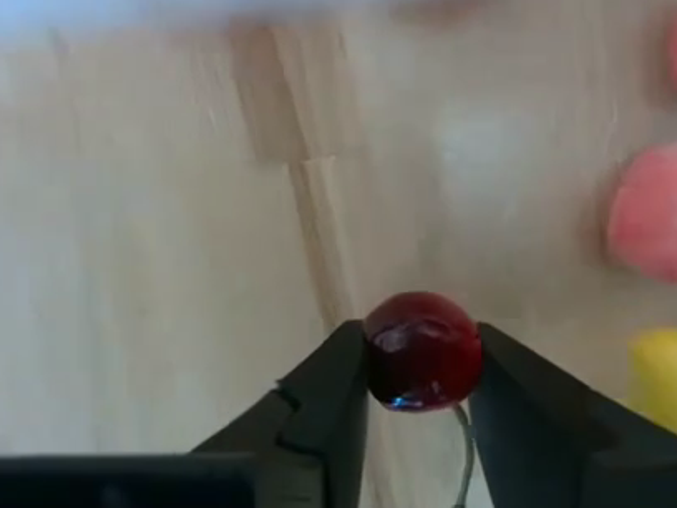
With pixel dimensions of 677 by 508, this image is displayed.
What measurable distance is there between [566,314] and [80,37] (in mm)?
110

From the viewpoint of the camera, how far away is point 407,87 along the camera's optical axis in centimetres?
10.3

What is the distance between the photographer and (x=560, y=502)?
0.202 feet

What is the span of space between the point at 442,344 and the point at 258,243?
1.66 inches

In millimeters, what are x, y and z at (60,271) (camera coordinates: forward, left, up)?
(110, 55, -3)

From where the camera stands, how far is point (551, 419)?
2.53 inches

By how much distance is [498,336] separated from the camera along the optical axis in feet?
0.318

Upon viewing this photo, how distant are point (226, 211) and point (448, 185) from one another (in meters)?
0.044

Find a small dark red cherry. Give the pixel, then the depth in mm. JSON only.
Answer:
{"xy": [420, 346], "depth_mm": 88}

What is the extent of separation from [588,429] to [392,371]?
3.4 cm

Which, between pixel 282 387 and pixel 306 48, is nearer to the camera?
pixel 282 387

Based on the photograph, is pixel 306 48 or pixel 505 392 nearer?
pixel 505 392

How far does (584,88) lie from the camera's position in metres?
0.102

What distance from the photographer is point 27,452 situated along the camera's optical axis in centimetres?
11.3

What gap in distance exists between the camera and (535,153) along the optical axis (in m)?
0.104

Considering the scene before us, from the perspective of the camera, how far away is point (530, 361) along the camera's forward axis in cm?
8.4

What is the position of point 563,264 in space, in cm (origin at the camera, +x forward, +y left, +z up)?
(10.5, -4.5, -0.2)
